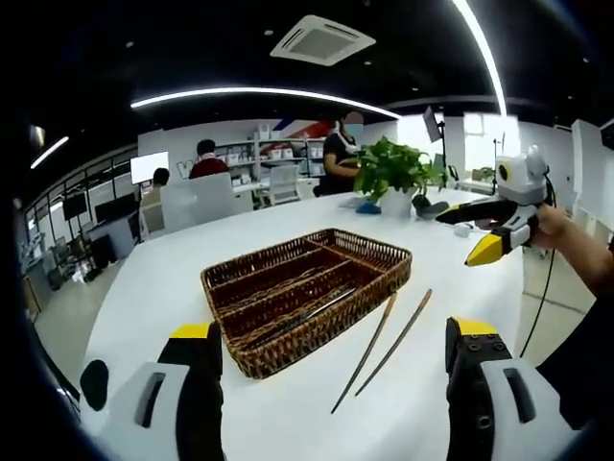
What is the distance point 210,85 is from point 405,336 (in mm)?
3834

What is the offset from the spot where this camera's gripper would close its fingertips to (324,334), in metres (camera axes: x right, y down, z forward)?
(0.003, 0.076, 0.114)

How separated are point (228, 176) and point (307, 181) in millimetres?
2024

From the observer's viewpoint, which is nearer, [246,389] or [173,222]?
[246,389]

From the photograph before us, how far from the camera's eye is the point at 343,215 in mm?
858

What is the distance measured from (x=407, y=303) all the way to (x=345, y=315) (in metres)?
0.12

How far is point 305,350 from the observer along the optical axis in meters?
0.22

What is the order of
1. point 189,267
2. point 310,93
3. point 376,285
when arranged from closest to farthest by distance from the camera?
point 376,285 < point 189,267 < point 310,93

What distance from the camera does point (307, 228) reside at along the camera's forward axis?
2.410 feet

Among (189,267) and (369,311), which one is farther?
(189,267)

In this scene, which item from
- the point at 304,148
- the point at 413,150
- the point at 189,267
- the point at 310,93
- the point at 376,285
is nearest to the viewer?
the point at 376,285

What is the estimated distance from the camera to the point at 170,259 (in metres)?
0.52

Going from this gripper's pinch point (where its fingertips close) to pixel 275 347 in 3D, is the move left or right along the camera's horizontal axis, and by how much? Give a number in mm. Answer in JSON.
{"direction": "left", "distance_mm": 50}

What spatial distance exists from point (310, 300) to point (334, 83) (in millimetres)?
3955

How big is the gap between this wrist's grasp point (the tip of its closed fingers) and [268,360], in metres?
0.12

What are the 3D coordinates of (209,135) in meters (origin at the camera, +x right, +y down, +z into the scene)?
(-2.593, -2.249, 3.621)

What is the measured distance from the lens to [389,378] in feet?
0.60

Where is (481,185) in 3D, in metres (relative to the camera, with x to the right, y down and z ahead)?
(2.465, -0.789, 2.427)

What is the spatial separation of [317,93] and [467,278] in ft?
13.53

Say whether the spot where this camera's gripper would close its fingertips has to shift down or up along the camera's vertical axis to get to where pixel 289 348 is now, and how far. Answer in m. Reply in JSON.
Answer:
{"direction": "down", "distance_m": 0.077}

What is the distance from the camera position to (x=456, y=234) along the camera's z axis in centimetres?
56.7

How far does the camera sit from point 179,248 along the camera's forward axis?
619 millimetres

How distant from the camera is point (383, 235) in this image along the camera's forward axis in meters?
0.61

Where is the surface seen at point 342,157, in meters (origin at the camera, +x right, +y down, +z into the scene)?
(0.147, -0.636, 1.548)

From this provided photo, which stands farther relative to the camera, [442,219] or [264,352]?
[442,219]

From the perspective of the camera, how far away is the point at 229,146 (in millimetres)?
3783

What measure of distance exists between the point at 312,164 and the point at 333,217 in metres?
3.61
